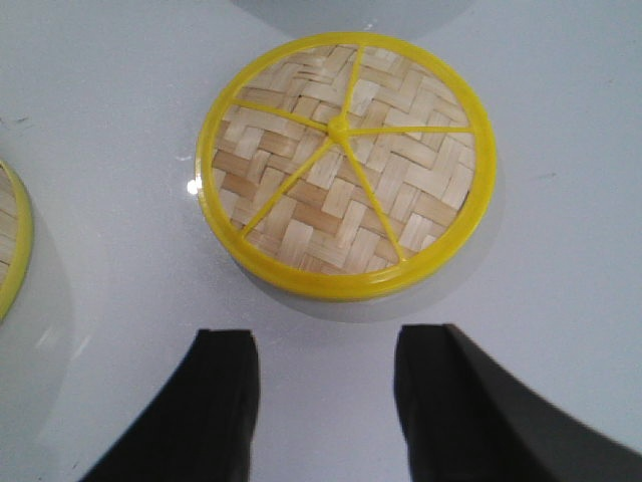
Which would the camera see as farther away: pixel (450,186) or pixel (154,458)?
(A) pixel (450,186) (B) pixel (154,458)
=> A
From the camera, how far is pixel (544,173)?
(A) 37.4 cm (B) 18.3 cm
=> A
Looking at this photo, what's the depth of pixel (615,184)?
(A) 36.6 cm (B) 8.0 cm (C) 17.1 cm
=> A
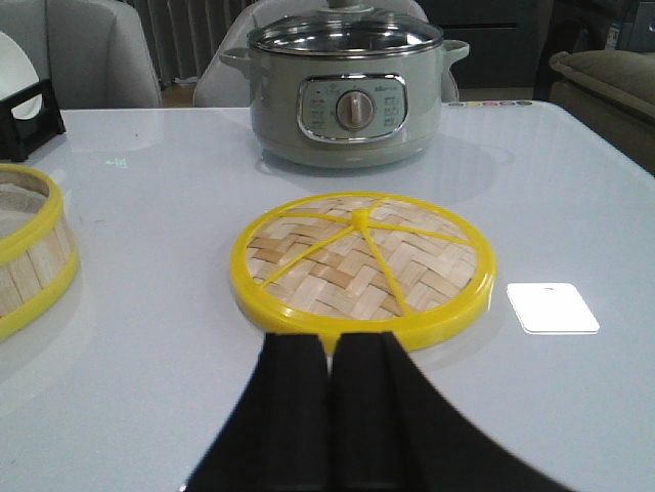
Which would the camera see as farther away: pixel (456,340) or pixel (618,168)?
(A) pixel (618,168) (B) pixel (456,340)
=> A
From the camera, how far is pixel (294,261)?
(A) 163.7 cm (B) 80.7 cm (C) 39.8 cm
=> C
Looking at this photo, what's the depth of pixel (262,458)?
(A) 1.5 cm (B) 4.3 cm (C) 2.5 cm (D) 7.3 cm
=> D
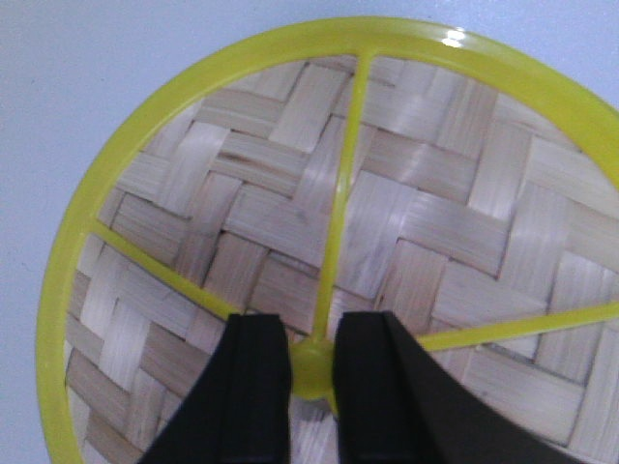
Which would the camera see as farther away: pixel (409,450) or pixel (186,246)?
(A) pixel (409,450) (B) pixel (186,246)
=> B
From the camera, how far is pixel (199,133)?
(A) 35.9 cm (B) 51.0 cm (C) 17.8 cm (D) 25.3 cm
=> C
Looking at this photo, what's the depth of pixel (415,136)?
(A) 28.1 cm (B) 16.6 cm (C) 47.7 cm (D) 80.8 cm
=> B
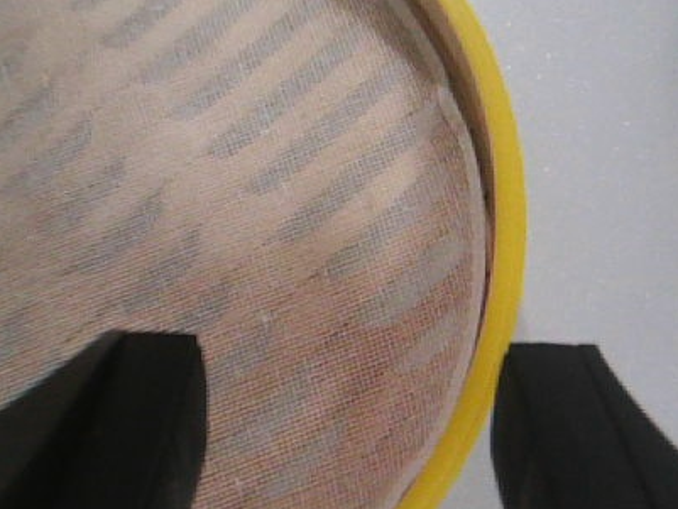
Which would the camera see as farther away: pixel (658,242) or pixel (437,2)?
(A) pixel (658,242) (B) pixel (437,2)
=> A
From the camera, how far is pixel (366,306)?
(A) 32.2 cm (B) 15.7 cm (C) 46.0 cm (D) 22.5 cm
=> D
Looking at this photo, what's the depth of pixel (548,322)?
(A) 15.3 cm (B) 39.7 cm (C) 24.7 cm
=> C
